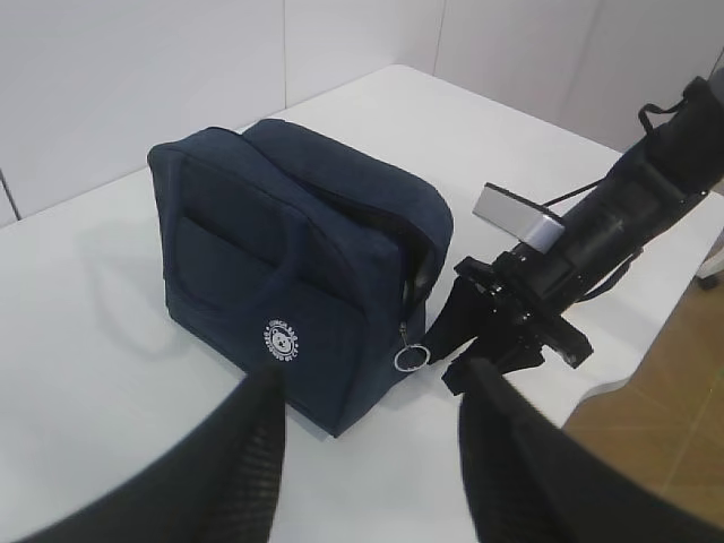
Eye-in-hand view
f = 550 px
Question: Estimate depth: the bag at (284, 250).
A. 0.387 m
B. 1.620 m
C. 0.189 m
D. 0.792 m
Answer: A.

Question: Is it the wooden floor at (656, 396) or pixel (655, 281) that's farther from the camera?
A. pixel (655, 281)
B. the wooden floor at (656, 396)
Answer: B.

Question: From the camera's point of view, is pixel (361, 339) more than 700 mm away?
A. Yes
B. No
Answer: B.

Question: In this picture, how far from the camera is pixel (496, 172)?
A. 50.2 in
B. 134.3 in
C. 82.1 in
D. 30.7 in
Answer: D.

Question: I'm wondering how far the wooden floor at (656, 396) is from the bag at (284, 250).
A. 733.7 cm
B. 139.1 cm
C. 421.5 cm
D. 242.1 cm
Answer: B.

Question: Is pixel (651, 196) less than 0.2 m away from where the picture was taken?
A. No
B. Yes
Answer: A.

